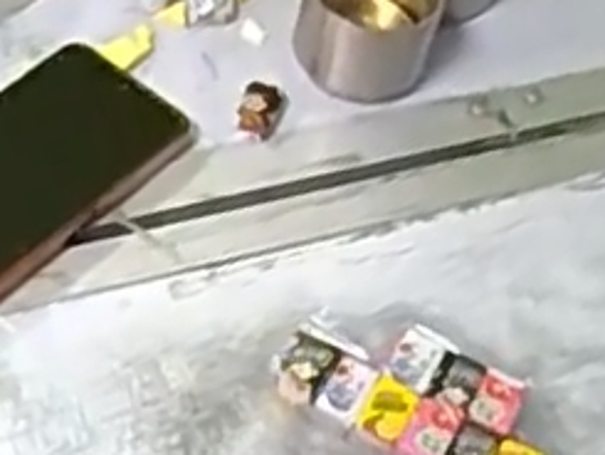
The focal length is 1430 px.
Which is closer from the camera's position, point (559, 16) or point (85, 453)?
point (85, 453)

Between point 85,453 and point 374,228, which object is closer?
point 85,453

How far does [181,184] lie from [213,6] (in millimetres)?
104

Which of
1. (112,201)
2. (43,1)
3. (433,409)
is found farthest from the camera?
(43,1)

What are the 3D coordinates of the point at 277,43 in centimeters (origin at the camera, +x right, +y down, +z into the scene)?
(-1.2, -8.8, 68.5)

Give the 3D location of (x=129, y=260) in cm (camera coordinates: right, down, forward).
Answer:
(-7.4, 1.4, 60.7)

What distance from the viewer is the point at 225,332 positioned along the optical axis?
1.947ft

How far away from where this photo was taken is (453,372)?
22.21 inches

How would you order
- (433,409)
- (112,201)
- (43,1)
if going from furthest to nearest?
(43,1), (112,201), (433,409)

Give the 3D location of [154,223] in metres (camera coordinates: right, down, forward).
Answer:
(-0.064, -0.002, 0.619)

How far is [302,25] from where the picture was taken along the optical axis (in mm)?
666

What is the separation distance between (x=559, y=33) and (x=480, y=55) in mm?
49

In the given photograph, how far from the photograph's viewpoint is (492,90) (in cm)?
68.3

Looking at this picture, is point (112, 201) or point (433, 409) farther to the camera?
point (112, 201)

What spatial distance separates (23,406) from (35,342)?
1.24 inches

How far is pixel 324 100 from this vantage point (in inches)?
26.18

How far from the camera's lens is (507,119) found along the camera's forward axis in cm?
67.4

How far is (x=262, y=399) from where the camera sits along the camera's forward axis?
1.884 ft

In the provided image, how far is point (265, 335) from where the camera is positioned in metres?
0.59

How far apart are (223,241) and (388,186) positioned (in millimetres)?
81

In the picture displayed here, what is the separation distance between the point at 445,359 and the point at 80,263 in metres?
0.16

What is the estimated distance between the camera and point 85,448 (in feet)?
1.81

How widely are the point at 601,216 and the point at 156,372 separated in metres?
0.21
